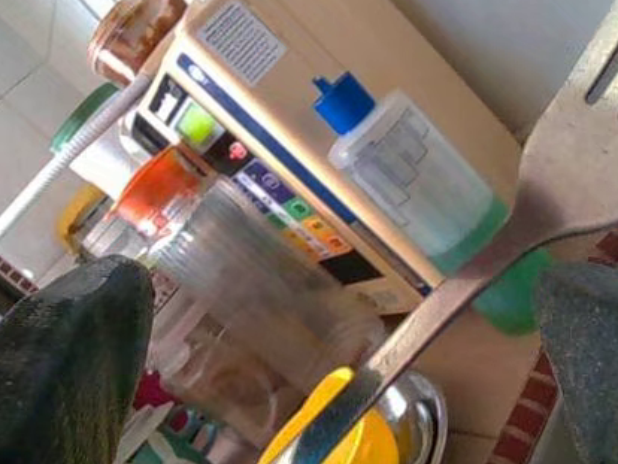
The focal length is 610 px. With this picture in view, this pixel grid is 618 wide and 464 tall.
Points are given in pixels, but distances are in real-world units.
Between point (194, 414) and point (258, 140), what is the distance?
30.8 cm

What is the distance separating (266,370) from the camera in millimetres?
524

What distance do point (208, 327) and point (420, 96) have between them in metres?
0.26

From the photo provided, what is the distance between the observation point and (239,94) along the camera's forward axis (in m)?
0.39

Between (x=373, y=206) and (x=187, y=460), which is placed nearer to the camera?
(x=373, y=206)

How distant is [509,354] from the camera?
0.38 meters

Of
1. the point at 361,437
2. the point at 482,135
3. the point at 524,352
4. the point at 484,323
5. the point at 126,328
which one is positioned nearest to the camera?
the point at 126,328

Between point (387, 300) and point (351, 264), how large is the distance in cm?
4.3

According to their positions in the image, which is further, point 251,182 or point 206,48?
point 251,182

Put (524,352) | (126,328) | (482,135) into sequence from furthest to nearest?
(482,135)
(524,352)
(126,328)

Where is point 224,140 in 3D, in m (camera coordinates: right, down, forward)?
(-0.063, -0.068, 0.449)

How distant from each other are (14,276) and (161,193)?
1.976ft

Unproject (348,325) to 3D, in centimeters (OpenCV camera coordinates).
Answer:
(3.2, 7.8, 49.7)

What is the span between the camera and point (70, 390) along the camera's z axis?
0.214ft

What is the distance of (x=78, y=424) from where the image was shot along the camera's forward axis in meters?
0.07

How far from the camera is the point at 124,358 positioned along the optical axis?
0.08 metres

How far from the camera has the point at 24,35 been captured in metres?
0.96

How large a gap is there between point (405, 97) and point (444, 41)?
0.538 ft

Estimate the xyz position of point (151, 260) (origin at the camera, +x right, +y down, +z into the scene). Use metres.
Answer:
(-0.132, 0.024, 0.497)

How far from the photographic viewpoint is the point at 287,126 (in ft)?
1.28

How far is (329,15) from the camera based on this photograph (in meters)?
0.42

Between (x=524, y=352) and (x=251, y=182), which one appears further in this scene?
(x=251, y=182)

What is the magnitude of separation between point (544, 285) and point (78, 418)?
0.07 metres
